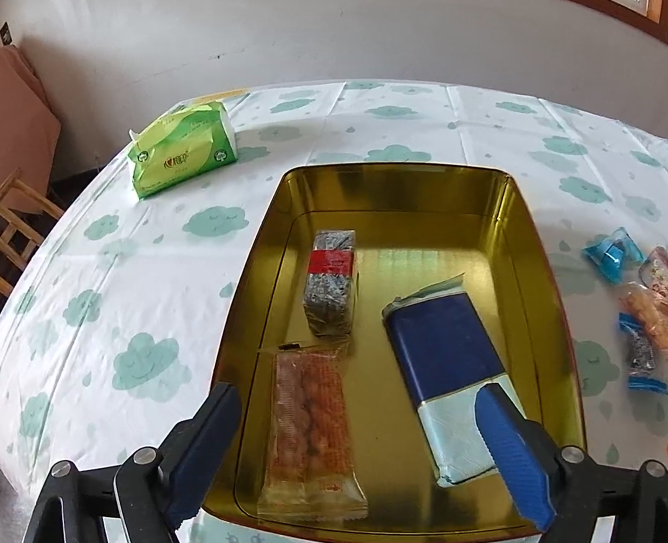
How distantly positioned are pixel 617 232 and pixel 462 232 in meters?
0.145

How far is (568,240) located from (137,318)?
14.69 inches

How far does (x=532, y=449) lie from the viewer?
2.55 inches

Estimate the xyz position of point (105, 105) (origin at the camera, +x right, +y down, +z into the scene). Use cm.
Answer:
(-125.0, -91.9, 131.2)

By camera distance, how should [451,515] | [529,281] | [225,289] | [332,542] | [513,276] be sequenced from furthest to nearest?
[225,289]
[513,276]
[529,281]
[451,515]
[332,542]

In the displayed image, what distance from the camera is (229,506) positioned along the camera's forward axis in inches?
5.30

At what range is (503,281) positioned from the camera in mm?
218

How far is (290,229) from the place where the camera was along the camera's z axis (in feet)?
0.829

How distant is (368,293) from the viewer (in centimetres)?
22.7

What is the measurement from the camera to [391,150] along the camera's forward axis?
34.2cm

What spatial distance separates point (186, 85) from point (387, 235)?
1.423m

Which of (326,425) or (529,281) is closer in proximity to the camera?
(326,425)

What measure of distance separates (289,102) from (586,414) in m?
0.534

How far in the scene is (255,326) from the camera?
193 mm

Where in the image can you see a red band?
(331, 262)

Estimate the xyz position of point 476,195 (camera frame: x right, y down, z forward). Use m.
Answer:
(0.111, -0.062, 0.239)

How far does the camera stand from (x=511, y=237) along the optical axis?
0.726 ft

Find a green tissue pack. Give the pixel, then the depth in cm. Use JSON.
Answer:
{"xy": [183, 146], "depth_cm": 33.5}

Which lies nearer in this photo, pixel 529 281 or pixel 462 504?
pixel 462 504

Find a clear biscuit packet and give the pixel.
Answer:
(309,431)

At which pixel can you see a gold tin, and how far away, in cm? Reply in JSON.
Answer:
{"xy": [274, 232], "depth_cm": 22.5}
